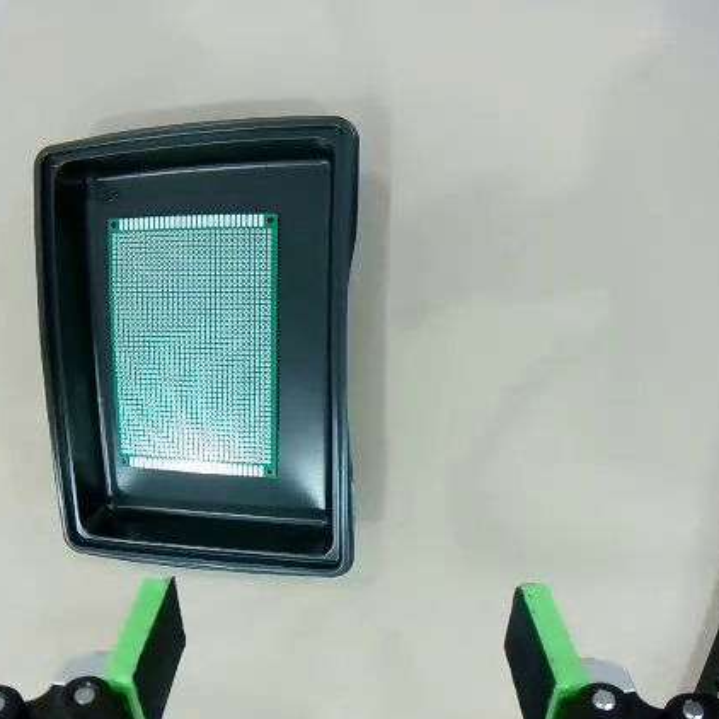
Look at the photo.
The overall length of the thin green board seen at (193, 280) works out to 12 cm.
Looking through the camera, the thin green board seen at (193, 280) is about 26 cm away.
